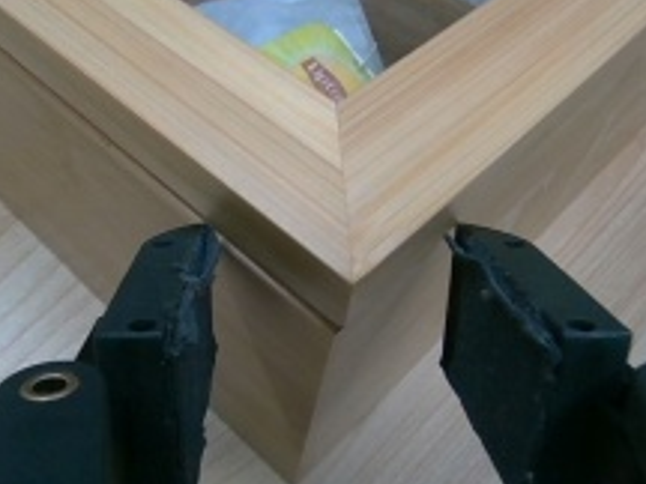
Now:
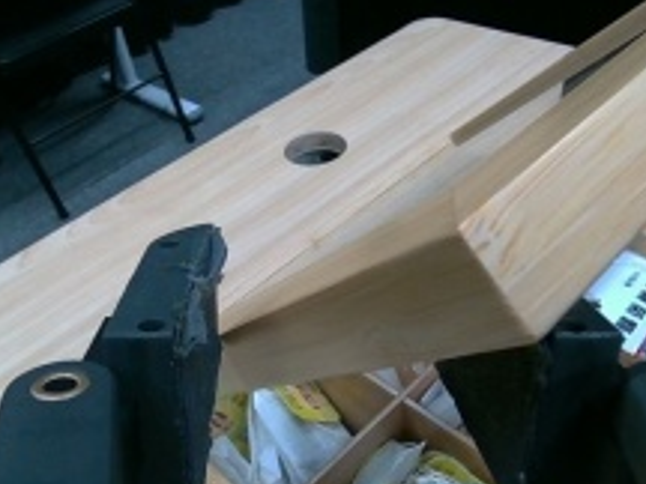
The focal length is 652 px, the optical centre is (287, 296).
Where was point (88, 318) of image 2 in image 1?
out of view
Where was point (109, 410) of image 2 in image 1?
on the gripper
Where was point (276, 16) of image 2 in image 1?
out of view
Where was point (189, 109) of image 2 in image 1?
out of view
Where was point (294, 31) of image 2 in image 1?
out of view
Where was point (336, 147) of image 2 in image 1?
out of view
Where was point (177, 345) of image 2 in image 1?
on the gripper
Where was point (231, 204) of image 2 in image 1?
out of view
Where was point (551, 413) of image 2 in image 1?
on the gripper
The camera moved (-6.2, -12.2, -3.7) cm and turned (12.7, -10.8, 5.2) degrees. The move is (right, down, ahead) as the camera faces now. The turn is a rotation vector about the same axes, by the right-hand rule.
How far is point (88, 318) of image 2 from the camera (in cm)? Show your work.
Match in image 1: out of view, so can't triangulate
Estimated depth ≈ 41.0 cm
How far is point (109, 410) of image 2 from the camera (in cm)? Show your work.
Match in image 1: it moves with the camera, so can't triangulate
Estimated depth ≈ 7.0 cm
